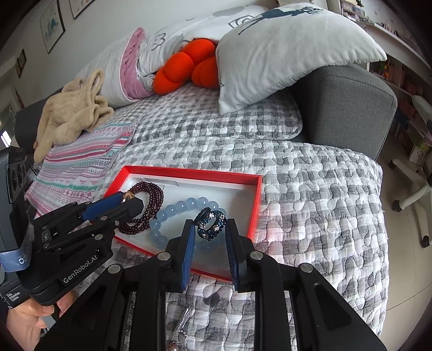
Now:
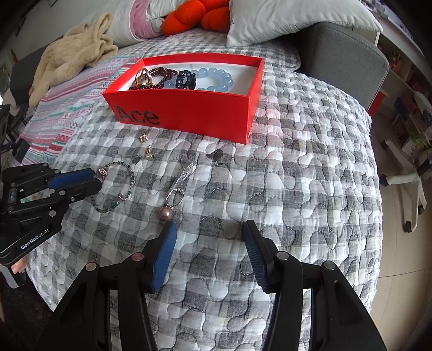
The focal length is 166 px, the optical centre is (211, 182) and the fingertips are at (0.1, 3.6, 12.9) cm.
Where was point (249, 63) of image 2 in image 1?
[244, 182]
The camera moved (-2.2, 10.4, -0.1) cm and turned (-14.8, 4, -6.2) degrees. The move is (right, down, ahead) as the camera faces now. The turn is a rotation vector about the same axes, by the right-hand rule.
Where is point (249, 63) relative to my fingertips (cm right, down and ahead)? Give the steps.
In image 1: (244, 182)
Lens distortion: too large to triangulate
Estimated depth ~ 15.7 cm
Right of the camera ~ 4.5 cm
Down from the camera ~ -14.1 cm
From the fingertips = (right, down, depth) - fingertips = (4.5, -14.1, 15.7) - (0.1, 3.6, 12.9) = (4.4, -17.7, 2.8) cm
Is that point where the fingertips would close? no
